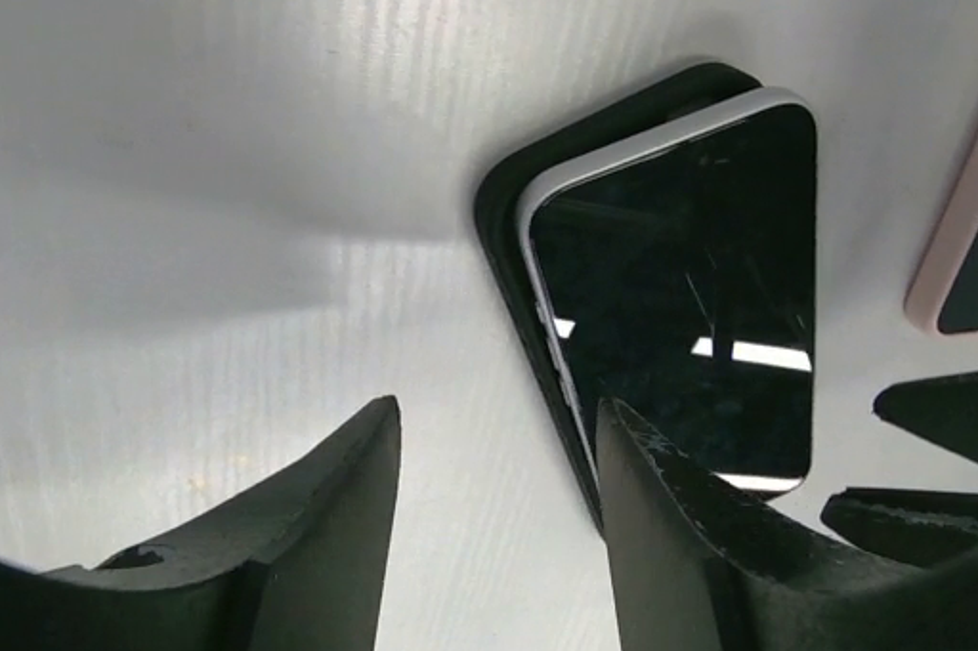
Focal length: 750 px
Could you work out how far sideways the hand must move to line up with the black phone case at pixel (705, 84)? -> Right: 47 millimeters.
How far forward of the tool tip is the black phone case at pixel (705, 84), along the tool axis? -> Approx. 70 millimeters.
